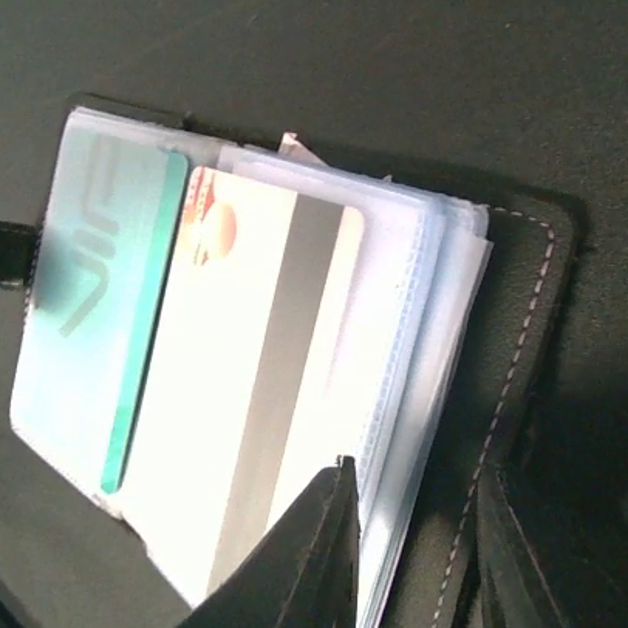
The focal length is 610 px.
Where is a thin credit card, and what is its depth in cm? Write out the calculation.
Pixel: (109, 226)
Edge pixels: (57, 469), (128, 139)
Size in pixels = sqrt((128 - 57)^2 + (469 - 139)^2) = 338 px
Physical size ≈ 8.9 cm
Depth = focal length * physical size / size in pixels = 610 * 8.9 / 338 = 16.1 cm
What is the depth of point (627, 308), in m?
0.093
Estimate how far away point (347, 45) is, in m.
0.125
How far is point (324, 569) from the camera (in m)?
0.074
